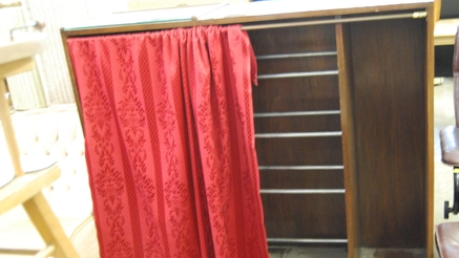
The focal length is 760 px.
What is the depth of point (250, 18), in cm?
251.4
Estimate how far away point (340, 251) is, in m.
3.129
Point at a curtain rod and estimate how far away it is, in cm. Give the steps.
Pixel: (338, 21)
Opposite edges: (242, 27), (424, 15)
Size in pixels = sqrt((424 - 242)^2 + (27 - 15)^2) = 182 px
Actual size ≈ 57.6 cm
Depth = focal length * actual size / size in pixels = 760 * 57.6 / 182 = 240.5 cm
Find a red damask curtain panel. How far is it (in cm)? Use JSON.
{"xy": [174, 166], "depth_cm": 266.2}
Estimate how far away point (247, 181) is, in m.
2.768
